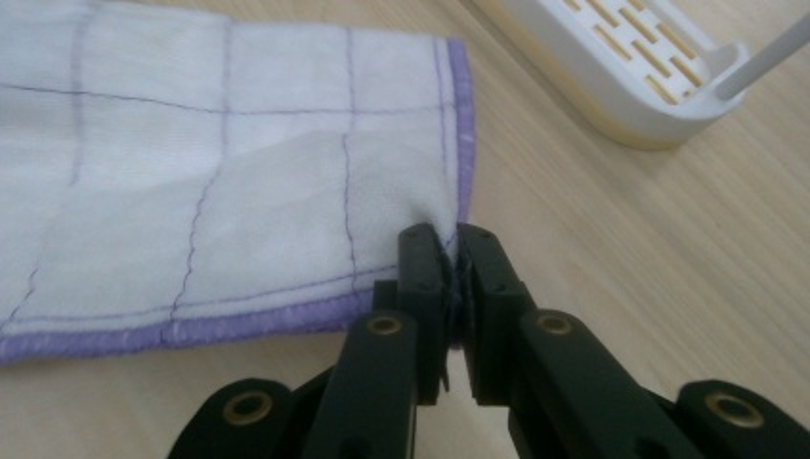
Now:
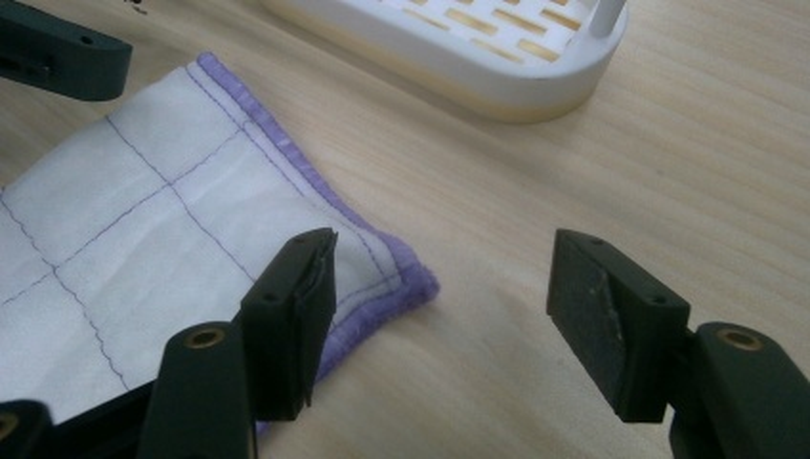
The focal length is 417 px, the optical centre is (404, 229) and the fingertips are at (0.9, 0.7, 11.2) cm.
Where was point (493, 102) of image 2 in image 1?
[611, 118]
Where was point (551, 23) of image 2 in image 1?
[676, 71]
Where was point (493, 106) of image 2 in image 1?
[609, 122]
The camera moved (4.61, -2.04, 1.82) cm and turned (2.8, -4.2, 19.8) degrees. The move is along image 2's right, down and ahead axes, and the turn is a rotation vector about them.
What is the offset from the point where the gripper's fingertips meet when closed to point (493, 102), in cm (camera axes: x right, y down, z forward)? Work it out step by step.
Same point in image 1: (611, 118)
Lens distortion: small
Corrected for the turn = (611, 118) rotated by (-2.8, 4.2, -19.8) degrees = (598, 66)
Parallax in x = 598 - 493 = 105 px
Pixels from centre = 598 - 404 = 194 px
Depth = (focal length * move right - pixels from centre * move ahead) / parallax = (417 * 4.61 - 194 * 1.82) / 105 = (1922.37 - 353.08) / 105 = 1569.29 / 105 = 14.9 cm
Right of the camera = (x - centre x) * depth / focal length = (493 - 404) * 14.9 / 417 = 3.2 cm
Down from the camera = (y - centre y) * depth / focal length = (102 - 229) * 14.9 / 417 = -4.5 cm
Offset = (right, down, depth) - fingertips = (3.2, -4.5, 14.9) - (0.9, 0.7, 11.2) = (2.3, -5.2, 3.7) cm
If I closed now, would that point be between the fingertips? no
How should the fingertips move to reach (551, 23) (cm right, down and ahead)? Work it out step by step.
Same point in image 1: (676, 71)
Lens distortion: small
Corrected for the turn = (676, 71) rotated by (-2.8, 4.2, -19.8) degrees = (645, -2)
Parallax in x = 645 - 551 = 94 px
Pixels from centre = 645 - 404 = 241 px
Depth = (focal length * move right - pixels from centre * move ahead) / parallax = (417 * 4.61 - 241 * 1.82) / 94 = (1922.37 - 438.62) / 94 = 1483.75 / 94 = 15.8 cm
Right of the camera = (x - centre x) * depth / focal length = (551 - 404) * 15.8 / 417 = 5.6 cm
Down from the camera = (y - centre y) * depth / focal length = (23 - 229) * 15.8 / 417 = -7.8 cm
Offset = (right, down, depth) - fingertips = (5.6, -7.8, 15.8) - (0.9, 0.7, 11.2) = (4.7, -8.5, 4.6) cm
If I closed now, would that point be between the fingertips? no
